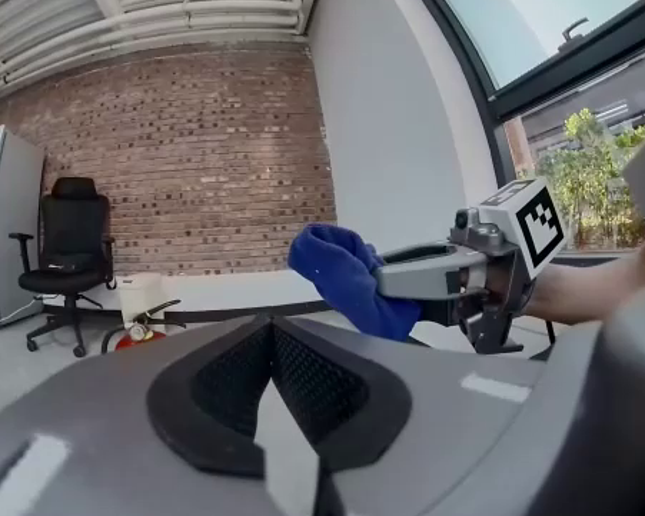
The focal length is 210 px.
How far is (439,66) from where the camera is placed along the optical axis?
0.676m

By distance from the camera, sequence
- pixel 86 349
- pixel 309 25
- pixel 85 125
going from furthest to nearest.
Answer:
pixel 309 25 → pixel 85 125 → pixel 86 349

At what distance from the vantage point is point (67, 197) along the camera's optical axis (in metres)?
0.825

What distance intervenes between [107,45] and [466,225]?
9.164ft

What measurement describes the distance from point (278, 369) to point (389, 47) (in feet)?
4.421

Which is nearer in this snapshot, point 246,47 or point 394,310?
point 394,310

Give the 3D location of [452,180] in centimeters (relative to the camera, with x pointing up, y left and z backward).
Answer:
(26.8, -50.8, -76.5)

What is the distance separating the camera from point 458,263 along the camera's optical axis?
0.174m

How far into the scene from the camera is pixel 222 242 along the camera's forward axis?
147.1cm

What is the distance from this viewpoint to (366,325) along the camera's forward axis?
190 mm

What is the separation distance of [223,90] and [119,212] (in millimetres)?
1357

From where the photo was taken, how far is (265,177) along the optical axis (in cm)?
153.3

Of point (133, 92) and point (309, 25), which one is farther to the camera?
point (309, 25)

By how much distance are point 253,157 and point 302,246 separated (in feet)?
5.268

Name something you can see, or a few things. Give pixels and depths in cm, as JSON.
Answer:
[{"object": "cloth", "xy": [343, 276], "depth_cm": 17.2}]

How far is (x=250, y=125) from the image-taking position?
1.444 m

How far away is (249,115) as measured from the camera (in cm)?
142.8

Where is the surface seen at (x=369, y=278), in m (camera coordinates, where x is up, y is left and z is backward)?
(-0.017, -0.039, -0.182)
